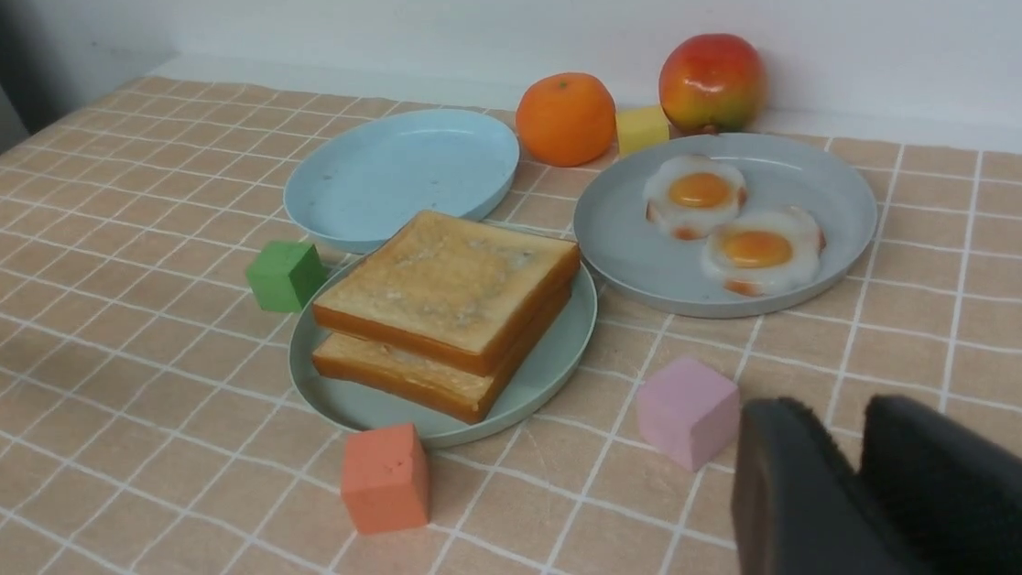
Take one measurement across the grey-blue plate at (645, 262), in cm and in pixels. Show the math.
Physical size ≈ 18.6 cm
Edge pixels: (576, 237), (877, 214)
Size in the image = √((877 − 576)² + (237 − 214)²) = 302 px
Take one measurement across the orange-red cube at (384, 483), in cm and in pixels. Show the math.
Physical size ≈ 4.9 cm
Edge pixels: (376, 429), (391, 530)
Size in the image = √((391 − 376)² + (530 − 429)²) = 102 px
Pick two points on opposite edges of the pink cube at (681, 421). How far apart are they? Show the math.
Physical size ≈ 4.8 cm
Edge pixels: (662, 451), (716, 370)
Size in the image = √((716 − 662)² + (451 − 370)²) = 97 px
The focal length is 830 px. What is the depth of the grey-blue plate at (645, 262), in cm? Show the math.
Depth = focal length × physical size ÷ size in the image = 830 × 18.6 ÷ 302 = 51.1 cm
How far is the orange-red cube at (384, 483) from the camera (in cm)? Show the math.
Depth = focal length × physical size ÷ size in the image = 830 × 4.9 ÷ 102 = 39.9 cm
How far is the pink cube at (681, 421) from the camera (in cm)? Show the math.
Depth = focal length × physical size ÷ size in the image = 830 × 4.8 ÷ 97 = 41.1 cm
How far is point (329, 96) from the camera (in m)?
0.861
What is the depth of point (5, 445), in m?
0.518
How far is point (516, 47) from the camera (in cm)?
75.6
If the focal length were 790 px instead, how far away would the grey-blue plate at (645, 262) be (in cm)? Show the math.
Depth = focal length × physical size ÷ size in the image = 790 × 18.6 ÷ 302 = 48.7 cm
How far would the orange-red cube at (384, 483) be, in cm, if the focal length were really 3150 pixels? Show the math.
Depth = focal length × physical size ÷ size in the image = 3150 × 4.9 ÷ 102 = 151.3 cm
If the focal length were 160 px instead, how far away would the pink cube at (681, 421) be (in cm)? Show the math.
Depth = focal length × physical size ÷ size in the image = 160 × 4.8 ÷ 97 = 7.9 cm
